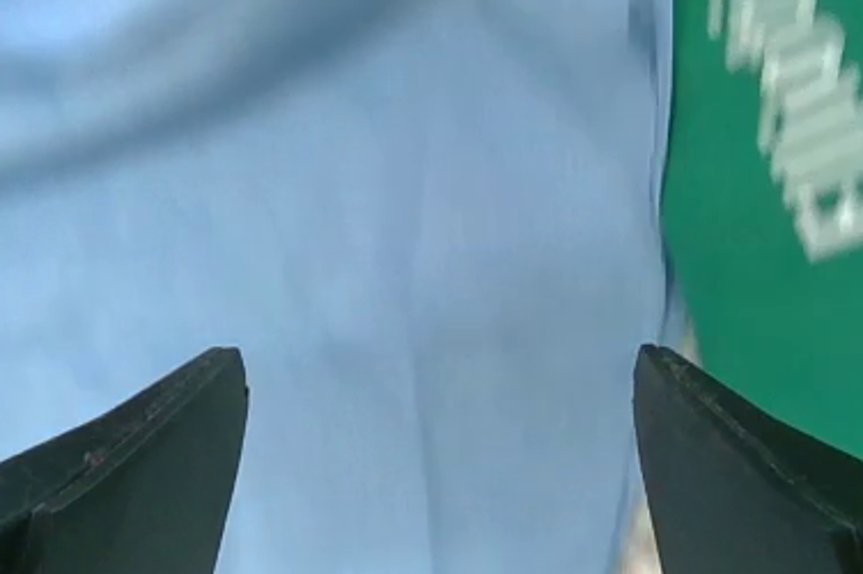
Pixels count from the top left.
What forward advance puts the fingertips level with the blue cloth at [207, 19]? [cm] About 16.3 cm
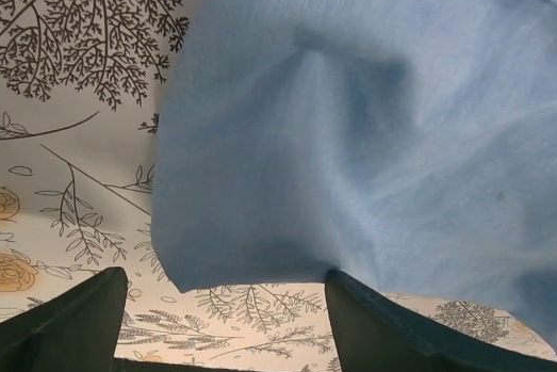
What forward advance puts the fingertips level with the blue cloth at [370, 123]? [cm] About 3.2 cm
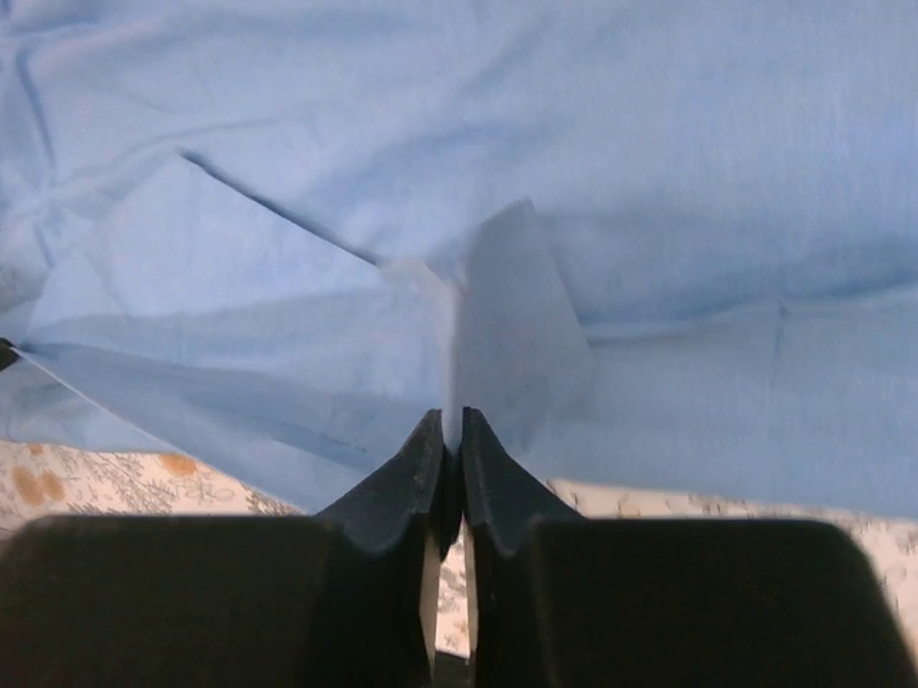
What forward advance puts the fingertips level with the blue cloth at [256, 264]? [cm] About 15.0 cm
